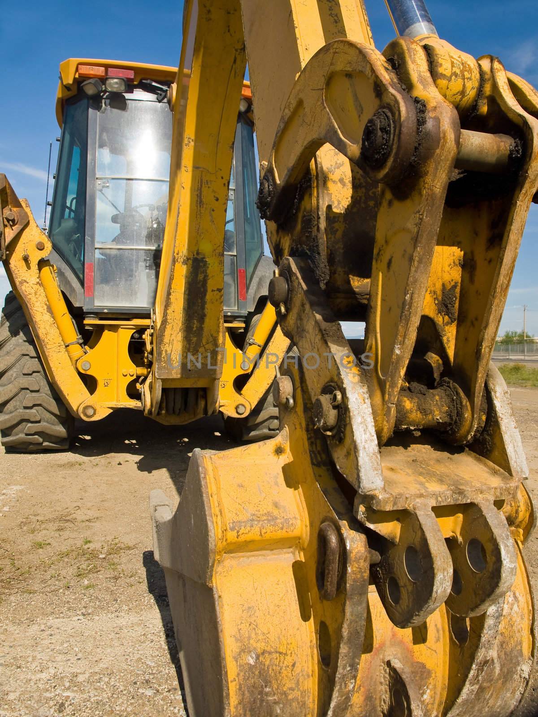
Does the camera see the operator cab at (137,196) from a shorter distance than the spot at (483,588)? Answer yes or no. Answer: No.
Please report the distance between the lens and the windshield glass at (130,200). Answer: 4.77 m.
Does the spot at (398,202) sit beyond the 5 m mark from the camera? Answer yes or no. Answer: No.
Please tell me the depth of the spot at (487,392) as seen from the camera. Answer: 2.51 m.
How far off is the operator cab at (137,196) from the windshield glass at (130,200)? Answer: 0.05 m.
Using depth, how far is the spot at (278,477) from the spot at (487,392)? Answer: 0.75 m.
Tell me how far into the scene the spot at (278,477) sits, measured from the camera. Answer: 2.61 m.
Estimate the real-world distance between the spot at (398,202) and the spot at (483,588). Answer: 1.20 m.
